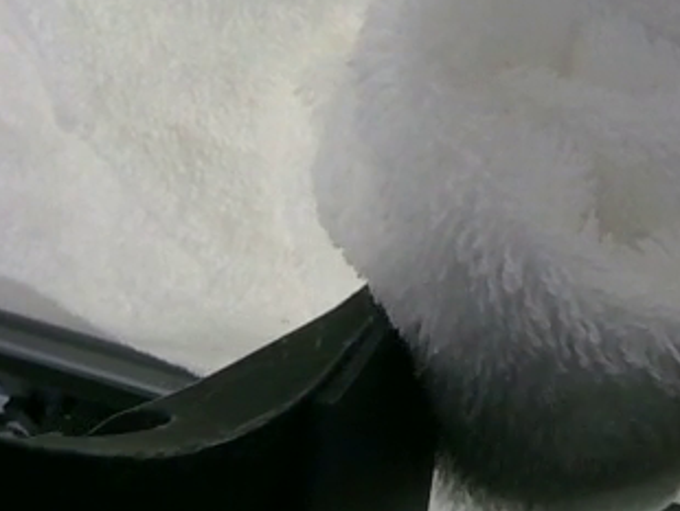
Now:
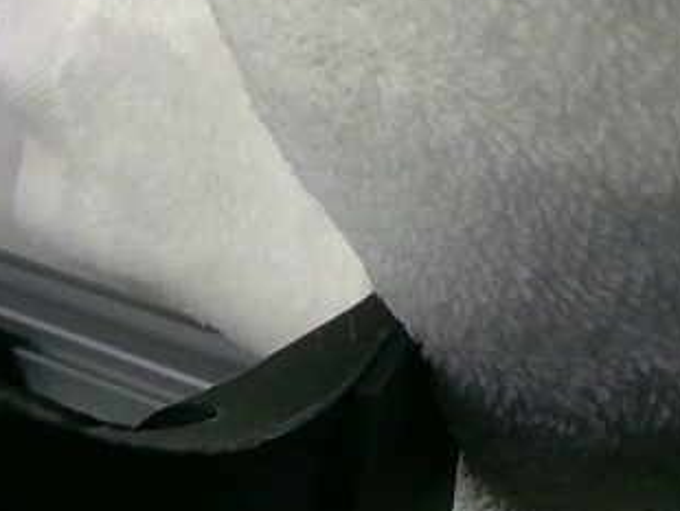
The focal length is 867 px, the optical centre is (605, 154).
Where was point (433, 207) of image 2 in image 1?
moved
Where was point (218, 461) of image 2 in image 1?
on the gripper
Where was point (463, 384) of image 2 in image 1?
on the gripper
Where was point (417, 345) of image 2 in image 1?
on the gripper
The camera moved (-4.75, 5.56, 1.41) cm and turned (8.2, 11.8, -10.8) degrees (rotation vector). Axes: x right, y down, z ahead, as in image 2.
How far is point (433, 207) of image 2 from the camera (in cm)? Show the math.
Same point in image 1: it moved, so can't triangulate
Depth by eye: about 8.3 cm
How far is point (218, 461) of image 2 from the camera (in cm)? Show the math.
Same point in image 1: it moves with the camera, so can't triangulate
Depth by eye: about 5.1 cm
